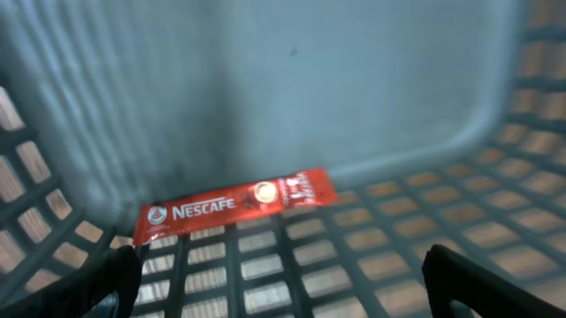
- What is the remaining forward travel for the fingers to reach the long red packet seen at (223, 207) (centimeters)? Leave out the unit.
= 11.0
- left shift needed to align gripper with the long red packet seen at (223, 207)?
= Yes
